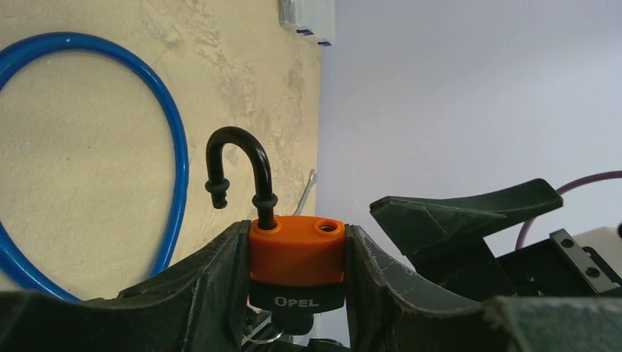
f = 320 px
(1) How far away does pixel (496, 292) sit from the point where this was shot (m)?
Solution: 0.19 m
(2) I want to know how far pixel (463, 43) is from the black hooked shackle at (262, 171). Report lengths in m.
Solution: 0.73 m
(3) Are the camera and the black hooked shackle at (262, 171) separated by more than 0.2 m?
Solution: no
